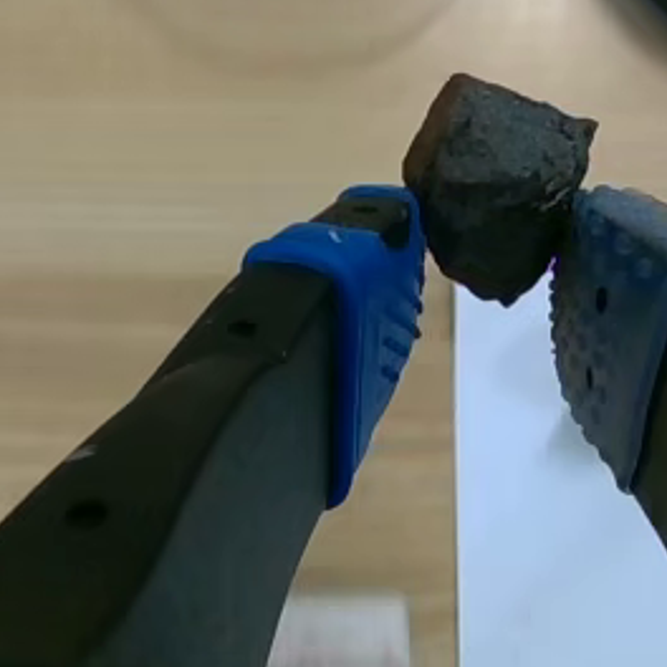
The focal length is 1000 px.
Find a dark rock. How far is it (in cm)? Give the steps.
Position in the image: (496, 165)
Edges: (454, 278), (522, 96)
Apparent size = √((522 - 454)² + (278 - 96)²) = 194 px
Real size ≈ 2.9 cm
Distance = focal length × real size / apparent size = 1000 × 2.9 / 194 = 14.9 cm
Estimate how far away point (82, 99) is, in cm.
20.5
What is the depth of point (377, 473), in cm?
20.8
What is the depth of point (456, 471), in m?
0.209
